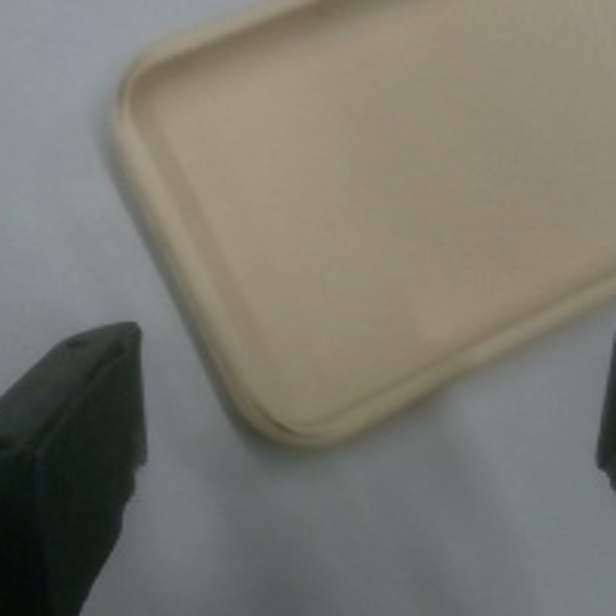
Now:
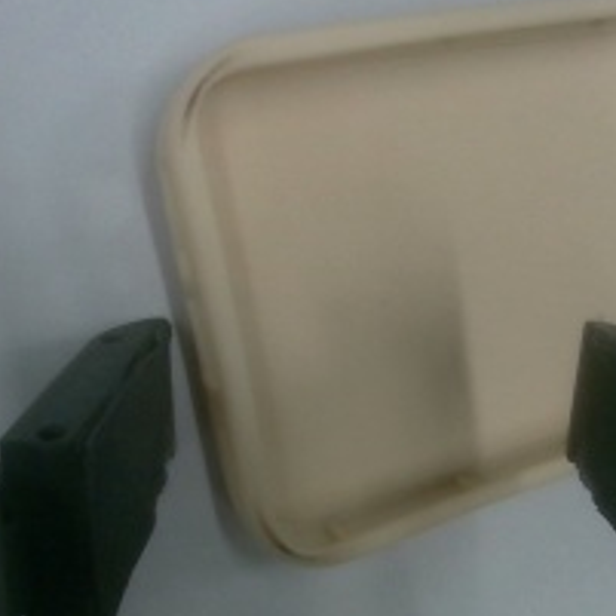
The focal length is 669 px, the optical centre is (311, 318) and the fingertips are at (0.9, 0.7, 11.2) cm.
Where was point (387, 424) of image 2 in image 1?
[361, 327]
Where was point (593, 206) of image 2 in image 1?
[500, 114]
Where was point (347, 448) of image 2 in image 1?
[331, 354]
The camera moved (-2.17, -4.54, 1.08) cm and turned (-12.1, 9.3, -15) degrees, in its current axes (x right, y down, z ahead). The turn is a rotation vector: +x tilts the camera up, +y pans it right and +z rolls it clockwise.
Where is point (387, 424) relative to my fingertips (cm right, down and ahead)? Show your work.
Same point in image 1: (361, 327)
Lens distortion: small
Without the rotation = (361, 327) rotated by (12.1, -9.3, 15) degrees = (268, 184)
Disparity in y = 184 - 424 = -240 px
Pixels from centre = 184 - 318 = -134 px
Depth = (focal length * move down - pixels from centre * move ahead) / disparity = (669 * (-4.54) - (-134) * 1.08) / (-240) = (-3037.26 - (-144.72)) / (-240) = -2892.54 / (-240) = 12.1 cm
Right of the camera = (x - centre x) * depth / focal length = (387 - 311) * 12.1 / 669 = 1.4 cm
Down from the camera = (y - centre y) * depth / focal length = (424 - 318) * 12.1 / 669 = 1.9 cm
From the fingertips = (right, down, depth) - fingertips = (1.4, 1.9, 12.1) - (0.9, 0.7, 11.2) = (0.5, 1.2, 0.9) cm
Between the fingers? maybe
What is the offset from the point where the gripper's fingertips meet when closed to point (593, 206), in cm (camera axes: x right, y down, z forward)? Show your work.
Same point in image 1: (500, 114)
Lens distortion: small
Without the rotation = (500, 114) rotated by (12.1, -9.3, 15) degrees = (465, 6)
Disparity in y = 6 - 206 = -200 px
Pixels from centre = 6 - 318 = -312 px
Depth = (focal length * move down - pixels from centre * move ahead) / disparity = (669 * (-4.54) - (-312) * 1.08) / (-200) = (-3037.26 - (-336.96)) / (-200) = -2700.3 / (-200) = 13.5 cm
Right of the camera = (x - centre x) * depth / focal length = (593 - 311) * 13.5 / 669 = 5.7 cm
Down from the camera = (y - centre y) * depth / focal length = (206 - 318) * 13.5 / 669 = -2.3 cm
From the fingertips = (right, down, depth) - fingertips = (5.7, -2.3, 13.5) - (0.9, 0.7, 11.2) = (4.8, -3.0, 2.3) cm
Between the fingers? no
